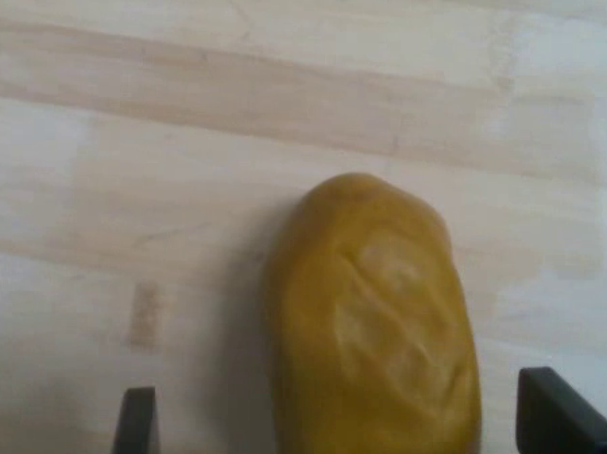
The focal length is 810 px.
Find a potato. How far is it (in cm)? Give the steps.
Pixel: (375, 380)
Endpoints: (275, 358), (473, 340)
Size in pixels = √((473 − 275)² + (358 − 340)²) = 199 px
Real size ≈ 4.5 cm
Depth = focal length × real size ÷ size in pixels = 810 × 4.5 ÷ 199 = 18.3 cm
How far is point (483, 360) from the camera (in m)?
0.23
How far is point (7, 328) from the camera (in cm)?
24.6
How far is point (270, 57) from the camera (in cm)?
24.4
